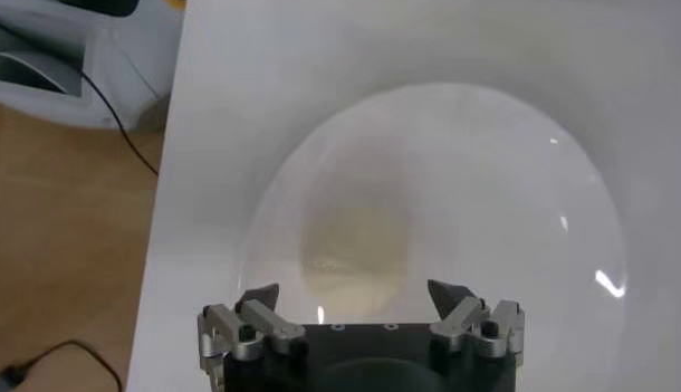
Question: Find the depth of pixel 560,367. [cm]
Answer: 31.6 centimeters

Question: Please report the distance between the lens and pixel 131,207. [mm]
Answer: 1003 millimeters

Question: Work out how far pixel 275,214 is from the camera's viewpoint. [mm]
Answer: 265 millimeters

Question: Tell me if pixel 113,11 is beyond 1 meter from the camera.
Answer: no

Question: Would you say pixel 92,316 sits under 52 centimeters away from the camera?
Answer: no

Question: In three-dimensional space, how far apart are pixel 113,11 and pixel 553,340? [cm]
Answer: 89.2 centimeters

